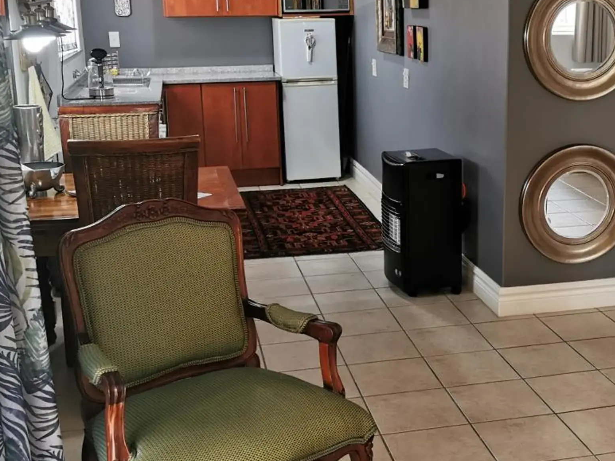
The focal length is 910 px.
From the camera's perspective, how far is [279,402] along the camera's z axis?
2457 millimetres

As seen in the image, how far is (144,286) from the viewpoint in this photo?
8.67ft

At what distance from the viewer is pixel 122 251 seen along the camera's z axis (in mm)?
2614

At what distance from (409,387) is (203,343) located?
119 centimetres

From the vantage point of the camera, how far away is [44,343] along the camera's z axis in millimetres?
2332

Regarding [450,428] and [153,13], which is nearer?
[450,428]

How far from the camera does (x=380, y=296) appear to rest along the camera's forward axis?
4.76m

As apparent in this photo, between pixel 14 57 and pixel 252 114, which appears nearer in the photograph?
pixel 14 57

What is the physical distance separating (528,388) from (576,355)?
0.41 metres

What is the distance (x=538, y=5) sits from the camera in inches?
158

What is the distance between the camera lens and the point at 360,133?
7516 mm

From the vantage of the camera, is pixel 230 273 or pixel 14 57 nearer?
pixel 230 273

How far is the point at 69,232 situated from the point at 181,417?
2.13 feet

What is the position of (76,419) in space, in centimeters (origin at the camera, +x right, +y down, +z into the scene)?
(-85, 70, 356)

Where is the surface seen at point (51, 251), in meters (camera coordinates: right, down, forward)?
(-0.92, 0.08, 3.45)

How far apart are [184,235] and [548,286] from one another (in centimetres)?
229

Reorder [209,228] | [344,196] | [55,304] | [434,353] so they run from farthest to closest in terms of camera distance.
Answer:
1. [344,196]
2. [55,304]
3. [434,353]
4. [209,228]

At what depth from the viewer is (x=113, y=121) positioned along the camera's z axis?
4595 millimetres

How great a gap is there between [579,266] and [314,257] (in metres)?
1.75

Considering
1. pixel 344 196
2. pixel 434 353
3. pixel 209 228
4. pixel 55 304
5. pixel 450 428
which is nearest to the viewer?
pixel 209 228

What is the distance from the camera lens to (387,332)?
13.9 feet

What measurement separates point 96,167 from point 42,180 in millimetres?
289

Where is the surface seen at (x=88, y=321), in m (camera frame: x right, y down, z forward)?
(-0.59, 0.25, 2.58)
